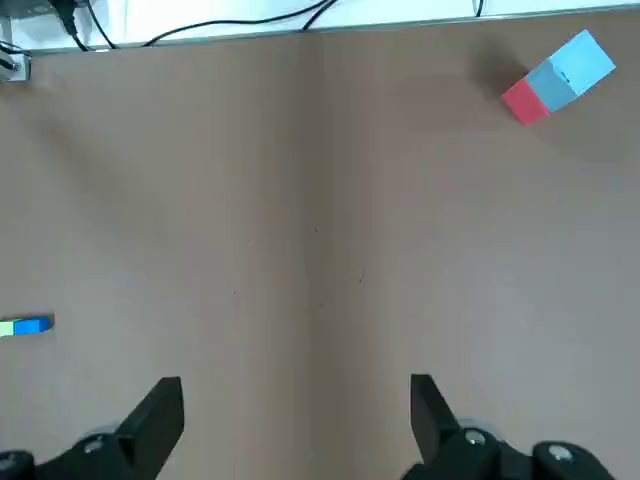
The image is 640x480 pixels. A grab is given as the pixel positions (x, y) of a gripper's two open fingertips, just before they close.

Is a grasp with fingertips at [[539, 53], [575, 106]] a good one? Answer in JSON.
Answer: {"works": true}

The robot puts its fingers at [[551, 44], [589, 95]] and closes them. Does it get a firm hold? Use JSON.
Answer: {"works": true}

